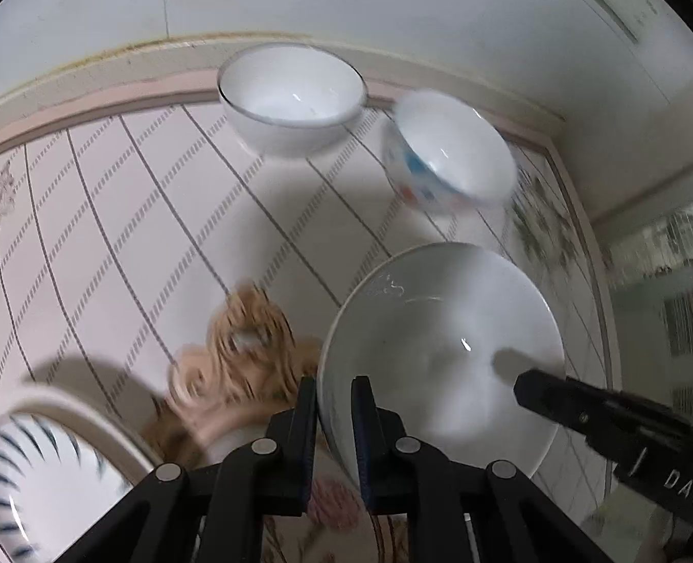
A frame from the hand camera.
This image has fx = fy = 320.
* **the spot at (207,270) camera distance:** 20 cm.
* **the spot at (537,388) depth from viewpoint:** 12 cm.
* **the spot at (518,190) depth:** 32 cm.
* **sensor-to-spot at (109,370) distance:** 16 cm.
